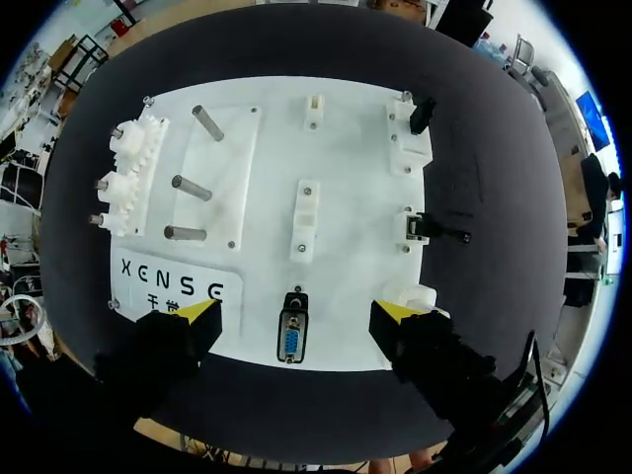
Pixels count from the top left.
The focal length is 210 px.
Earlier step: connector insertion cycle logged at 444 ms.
Which one is less deep in the scene, the board at [346, 148] or the black plug at [424, 113]? Answer in a sentence.
Answer:
Of the two, the board at [346, 148] and the black plug at [424, 113], the one nearest the camera is the black plug.
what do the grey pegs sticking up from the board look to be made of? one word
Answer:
metal
Give an estimate of the distance between the multi-pin connector at [291, 341] and the spot at [427, 227]. (in millimeters) Answer in a sentence.
Answer:
Measured in 3D, the distance from the multi-pin connector at [291, 341] to the spot at [427, 227] is 99 millimetres.
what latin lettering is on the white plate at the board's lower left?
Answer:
XENSE
Looking at this photo, would you say the spot at pixel [313, 324] is nearer to the camera than the spot at [427, 227]? Return a boolean.
Answer:
false
Give the depth of the multi-pin connector at [291, 341] relative to the camera. (in millimeters) Answer in a sentence.
Answer:
Relative to the camera, the multi-pin connector at [291, 341] sits at a depth of 99 millimetres.
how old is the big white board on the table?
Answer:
can't tell from the photo
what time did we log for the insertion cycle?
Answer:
444 ms
